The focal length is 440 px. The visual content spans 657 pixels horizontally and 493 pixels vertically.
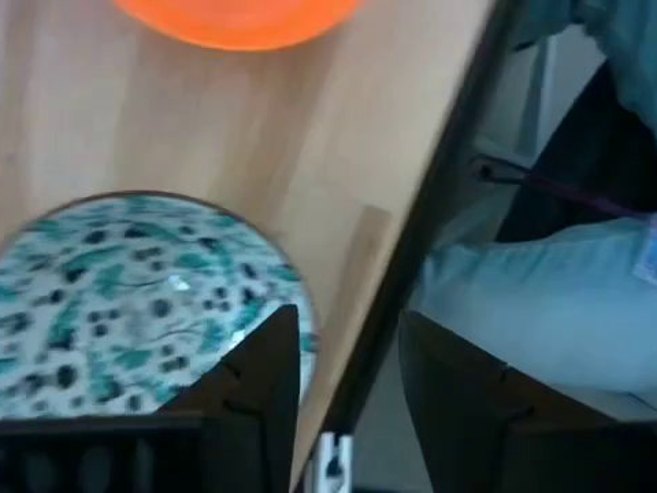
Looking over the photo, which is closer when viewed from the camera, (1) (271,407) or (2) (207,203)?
(1) (271,407)

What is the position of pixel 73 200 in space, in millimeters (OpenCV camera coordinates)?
(-111, -20, 188)

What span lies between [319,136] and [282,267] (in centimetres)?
6.5

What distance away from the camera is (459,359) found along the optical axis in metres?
0.078

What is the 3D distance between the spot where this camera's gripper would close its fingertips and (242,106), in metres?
0.129

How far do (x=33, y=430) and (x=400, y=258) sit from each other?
0.219 meters

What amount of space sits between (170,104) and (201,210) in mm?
47

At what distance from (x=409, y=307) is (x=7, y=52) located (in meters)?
0.225

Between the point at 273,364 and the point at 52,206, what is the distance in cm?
16.1

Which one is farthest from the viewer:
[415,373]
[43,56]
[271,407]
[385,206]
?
[385,206]

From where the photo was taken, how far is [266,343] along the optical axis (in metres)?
0.083

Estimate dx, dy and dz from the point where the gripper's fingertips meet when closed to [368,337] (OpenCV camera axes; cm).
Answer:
(1.6, 3.2, 14.4)

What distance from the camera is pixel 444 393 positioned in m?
0.078

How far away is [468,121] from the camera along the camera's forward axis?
23.2 centimetres

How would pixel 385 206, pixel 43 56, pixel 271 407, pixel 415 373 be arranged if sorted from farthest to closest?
pixel 385 206, pixel 43 56, pixel 415 373, pixel 271 407

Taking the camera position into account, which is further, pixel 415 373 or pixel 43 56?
pixel 43 56

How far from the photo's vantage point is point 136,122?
18.7 centimetres

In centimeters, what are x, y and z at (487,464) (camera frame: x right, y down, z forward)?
(2.3, 3.2, 6.5)

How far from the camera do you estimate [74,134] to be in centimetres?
18.1

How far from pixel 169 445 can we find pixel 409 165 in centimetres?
20.9

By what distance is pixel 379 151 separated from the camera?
222 mm

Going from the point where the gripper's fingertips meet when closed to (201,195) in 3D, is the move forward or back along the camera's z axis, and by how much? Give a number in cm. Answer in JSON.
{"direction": "forward", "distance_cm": 9.4}

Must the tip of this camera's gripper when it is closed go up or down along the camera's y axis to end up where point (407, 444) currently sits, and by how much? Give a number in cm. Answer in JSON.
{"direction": "down", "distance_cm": 10.7}

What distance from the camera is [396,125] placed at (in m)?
0.220

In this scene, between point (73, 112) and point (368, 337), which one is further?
point (368, 337)

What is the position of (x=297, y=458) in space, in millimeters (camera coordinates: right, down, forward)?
(-19, 128, 266)

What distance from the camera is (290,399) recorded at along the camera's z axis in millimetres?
87
